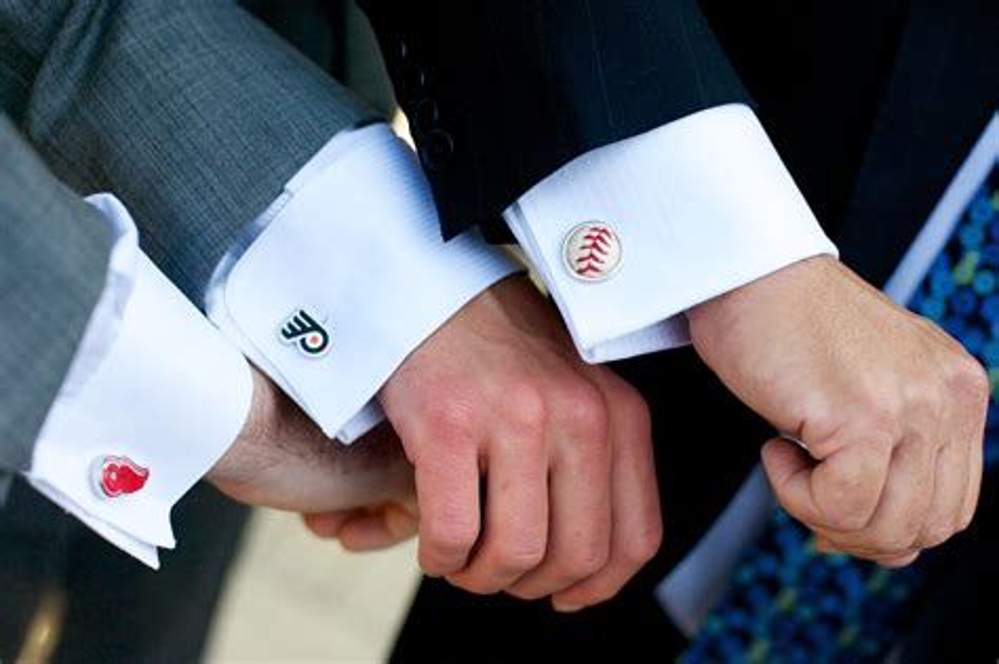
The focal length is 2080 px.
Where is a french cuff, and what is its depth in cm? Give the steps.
Location: (140, 405)
Edge pixels: (123, 207), (123, 549)
Apparent size = 549 - 207 = 342 px
True size ≈ 10.5 cm
Distance from the camera = focal length * true size / apparent size = 2080 * 10.5 / 342 = 63.9 cm
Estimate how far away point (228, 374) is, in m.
0.666
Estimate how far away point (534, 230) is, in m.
0.687
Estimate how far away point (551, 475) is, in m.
0.698
